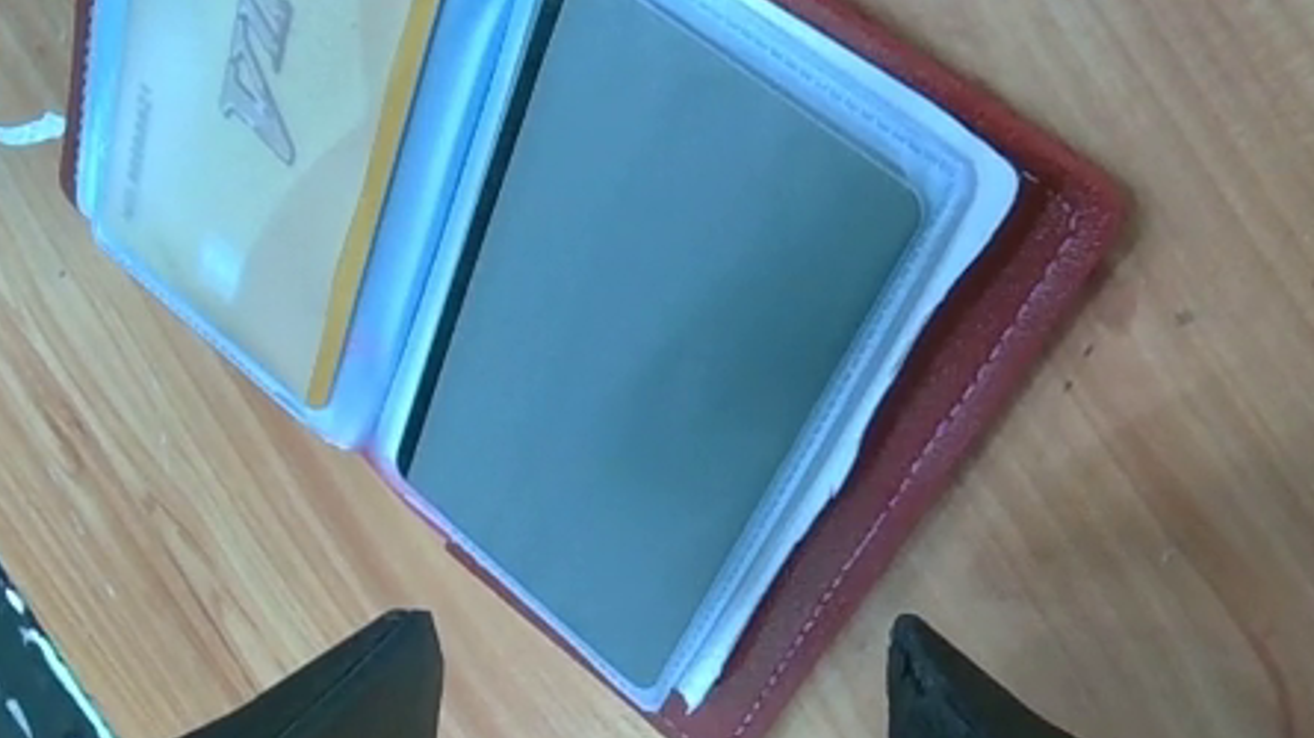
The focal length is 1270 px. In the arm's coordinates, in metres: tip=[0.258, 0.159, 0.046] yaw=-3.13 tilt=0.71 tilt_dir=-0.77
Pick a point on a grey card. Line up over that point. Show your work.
Grey card: at (657, 335)
Going straight down, the gripper lands at: (741, 571)
Error right in the picture: about -0.013 m
Error up in the picture: about 0.030 m
Picture right, in the arm's axes = (cos(yaw), sin(yaw)) = (cos(-3.13), sin(-3.13)) = (-1.000, -0.012)
Picture up, in the arm's axes = (-sin(yaw), cos(yaw)) = (0.012, -1.000)
Move = error right * picture right + error up * picture up = -0.013 * (-1.000, -0.012) + 0.030 * (0.012, -1.000) = (0.013, -0.030) m
Goal = tip + move = (0.258, 0.159) + (0.013, -0.030) = (0.271, 0.129) m
Length of the move = sqrt(0.013^2 + (-0.030)^2) = 0.033 m
Lined up before moving (within 0.02 m)? 0.033 >= 0.02, so no
